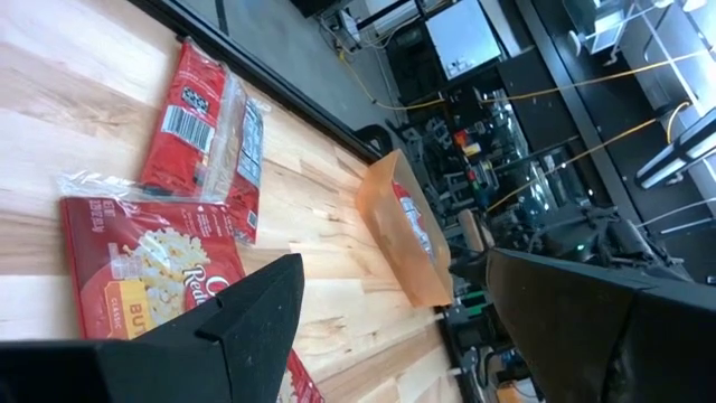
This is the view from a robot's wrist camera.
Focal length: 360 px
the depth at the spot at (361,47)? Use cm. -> 326.0
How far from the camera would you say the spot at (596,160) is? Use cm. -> 326.6
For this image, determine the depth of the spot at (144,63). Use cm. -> 28.1
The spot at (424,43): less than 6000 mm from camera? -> yes
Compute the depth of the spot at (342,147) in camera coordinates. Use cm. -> 60.5
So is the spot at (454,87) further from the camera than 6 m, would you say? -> no
